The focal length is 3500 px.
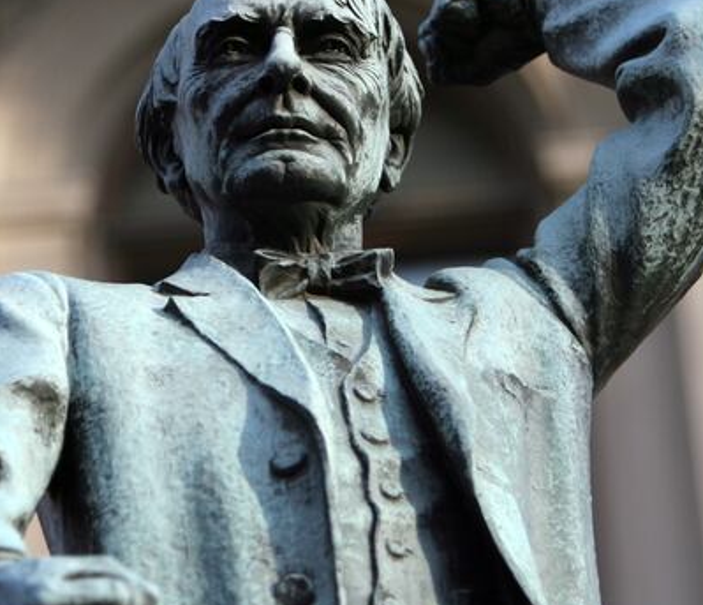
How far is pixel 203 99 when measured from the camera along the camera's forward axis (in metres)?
3.34

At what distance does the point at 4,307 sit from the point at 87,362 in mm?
89

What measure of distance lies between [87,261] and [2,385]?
11956mm

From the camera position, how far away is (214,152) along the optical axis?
3.32 m

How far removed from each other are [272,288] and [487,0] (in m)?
0.46

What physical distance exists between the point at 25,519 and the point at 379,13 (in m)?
0.79

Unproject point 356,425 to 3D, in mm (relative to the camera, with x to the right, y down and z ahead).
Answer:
(5, 109, 3097)

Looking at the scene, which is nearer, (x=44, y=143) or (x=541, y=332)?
(x=541, y=332)

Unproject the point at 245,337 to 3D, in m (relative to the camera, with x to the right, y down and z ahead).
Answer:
(-0.10, 0.03, 3.15)

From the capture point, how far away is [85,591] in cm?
252

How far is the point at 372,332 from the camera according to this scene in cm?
323

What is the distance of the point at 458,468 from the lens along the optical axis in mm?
3048

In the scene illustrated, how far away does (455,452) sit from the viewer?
10.0 ft

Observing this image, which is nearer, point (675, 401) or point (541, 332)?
point (541, 332)

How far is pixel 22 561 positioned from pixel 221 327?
23.4 inches

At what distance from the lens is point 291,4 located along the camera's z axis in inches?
131

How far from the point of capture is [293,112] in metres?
3.28

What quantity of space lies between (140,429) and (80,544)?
0.11m

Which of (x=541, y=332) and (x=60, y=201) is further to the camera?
(x=60, y=201)

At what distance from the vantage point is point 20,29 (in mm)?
15555

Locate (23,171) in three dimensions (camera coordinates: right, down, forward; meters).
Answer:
(-1.42, -0.57, 15.22)
